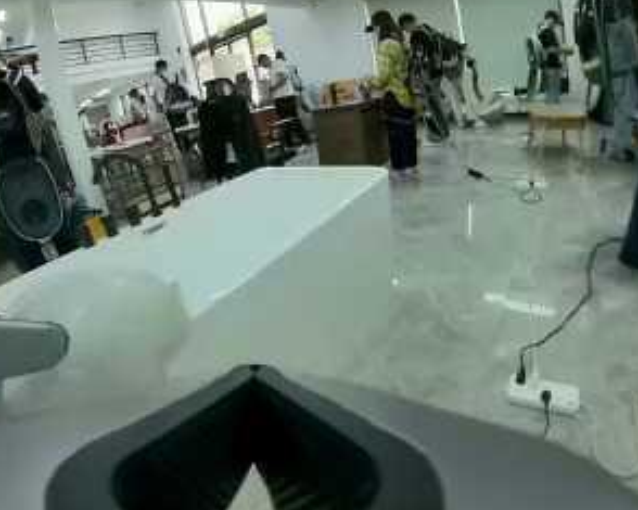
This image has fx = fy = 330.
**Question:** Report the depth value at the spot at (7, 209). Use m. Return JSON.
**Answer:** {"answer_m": 1.10}

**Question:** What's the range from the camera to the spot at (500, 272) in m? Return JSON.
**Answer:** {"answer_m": 1.49}

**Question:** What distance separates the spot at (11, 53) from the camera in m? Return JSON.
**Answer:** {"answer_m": 2.59}

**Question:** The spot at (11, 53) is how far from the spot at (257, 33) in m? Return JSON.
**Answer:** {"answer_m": 3.73}

